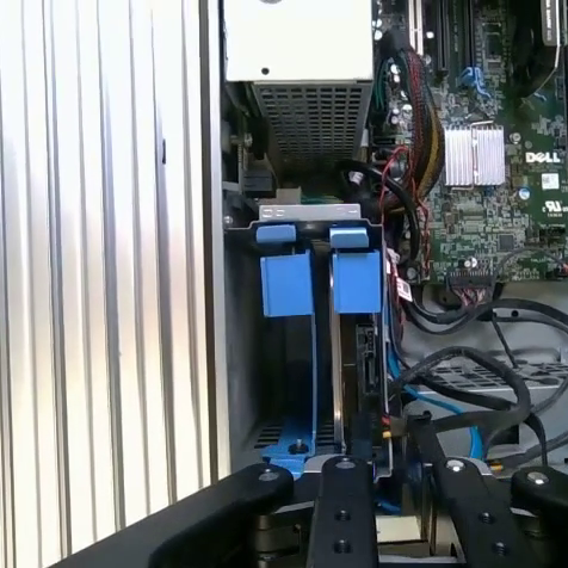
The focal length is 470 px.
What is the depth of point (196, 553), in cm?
8.5
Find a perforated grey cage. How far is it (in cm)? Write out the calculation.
Location: (318, 119)
Edges: (270, 124), (364, 123)
Size in the image = √((364 - 270)² + (124 - 123)²) = 94 px
Physical size ≈ 4.9 cm
Distance = focal length · physical size / size in the image = 470 · 4.9 / 94 = 24.5 cm
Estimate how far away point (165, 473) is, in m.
0.342
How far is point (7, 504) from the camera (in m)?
0.332
